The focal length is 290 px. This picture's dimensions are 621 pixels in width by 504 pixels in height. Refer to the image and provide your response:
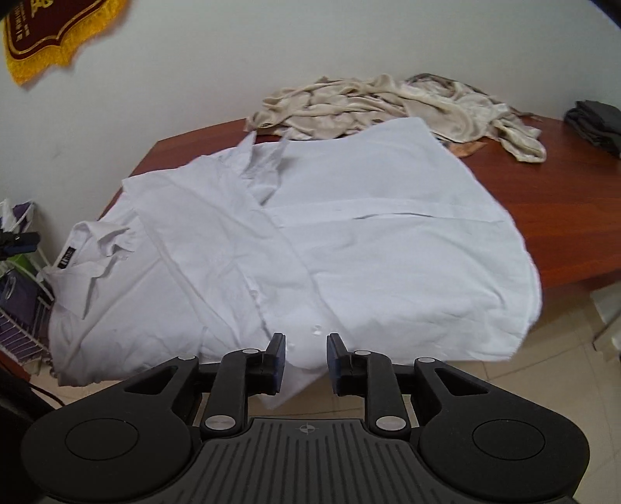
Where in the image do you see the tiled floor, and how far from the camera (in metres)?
[543, 392], 0.807 metres

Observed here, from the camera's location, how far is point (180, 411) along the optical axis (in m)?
0.06

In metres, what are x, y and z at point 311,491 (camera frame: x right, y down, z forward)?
(0.001, 0.037, 0.039)

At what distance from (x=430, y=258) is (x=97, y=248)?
1.654ft

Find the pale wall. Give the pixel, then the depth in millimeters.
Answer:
(271, 46), 592 millimeters

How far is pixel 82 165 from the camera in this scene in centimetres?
76.4

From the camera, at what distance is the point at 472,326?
273mm

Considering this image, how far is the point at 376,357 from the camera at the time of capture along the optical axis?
0.09m

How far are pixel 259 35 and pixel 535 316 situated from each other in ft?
2.73

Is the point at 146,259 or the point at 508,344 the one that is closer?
the point at 508,344

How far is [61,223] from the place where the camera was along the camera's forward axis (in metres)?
0.94

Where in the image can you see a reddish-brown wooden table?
[562, 202]

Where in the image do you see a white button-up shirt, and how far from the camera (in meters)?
(349,240), 0.331 meters

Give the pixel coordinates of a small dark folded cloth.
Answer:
[594, 120]

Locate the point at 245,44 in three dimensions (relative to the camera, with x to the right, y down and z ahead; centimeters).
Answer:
(-16.7, -59.8, 57.7)

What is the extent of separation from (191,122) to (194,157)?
0.770 feet

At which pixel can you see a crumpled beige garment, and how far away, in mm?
(388, 104), 538 mm

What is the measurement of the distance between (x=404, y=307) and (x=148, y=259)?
0.33 m

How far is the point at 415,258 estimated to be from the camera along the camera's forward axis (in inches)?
12.19

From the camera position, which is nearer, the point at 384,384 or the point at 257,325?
the point at 384,384

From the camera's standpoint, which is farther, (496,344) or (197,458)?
(496,344)

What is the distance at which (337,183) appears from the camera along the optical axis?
0.44m

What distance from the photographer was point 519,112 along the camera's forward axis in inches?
26.05
